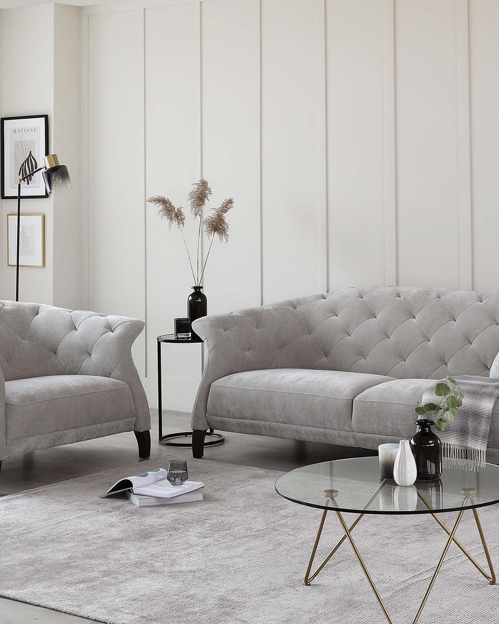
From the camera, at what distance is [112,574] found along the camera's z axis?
3771 mm

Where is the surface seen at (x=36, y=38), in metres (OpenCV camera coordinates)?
(-1.53, -1.95, 7.31)

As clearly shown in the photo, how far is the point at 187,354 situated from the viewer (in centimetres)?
705

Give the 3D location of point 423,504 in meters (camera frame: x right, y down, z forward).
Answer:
(0.53, 0.59, 3.18)

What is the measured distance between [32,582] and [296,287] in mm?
3258

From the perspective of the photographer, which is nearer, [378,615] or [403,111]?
[378,615]

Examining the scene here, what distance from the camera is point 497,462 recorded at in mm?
4788

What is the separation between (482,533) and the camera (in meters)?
3.74

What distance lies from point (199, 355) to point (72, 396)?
176 cm

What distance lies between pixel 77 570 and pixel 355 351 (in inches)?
101

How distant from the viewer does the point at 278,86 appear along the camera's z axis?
21.6ft

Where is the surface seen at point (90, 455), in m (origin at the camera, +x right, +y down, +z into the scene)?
(-0.89, 0.81, 5.87)

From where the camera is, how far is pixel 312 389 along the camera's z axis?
5.37 m

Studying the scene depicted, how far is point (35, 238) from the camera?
291 inches

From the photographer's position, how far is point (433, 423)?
382cm

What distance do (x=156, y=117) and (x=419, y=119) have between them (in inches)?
77.5

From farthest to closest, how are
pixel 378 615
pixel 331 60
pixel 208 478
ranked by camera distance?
pixel 331 60
pixel 208 478
pixel 378 615

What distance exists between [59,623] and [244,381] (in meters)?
2.43

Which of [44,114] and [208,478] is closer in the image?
[208,478]

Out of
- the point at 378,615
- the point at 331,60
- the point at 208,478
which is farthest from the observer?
the point at 331,60

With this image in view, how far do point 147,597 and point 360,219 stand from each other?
3.34 metres

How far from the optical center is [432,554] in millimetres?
3903

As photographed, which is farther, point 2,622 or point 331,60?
point 331,60
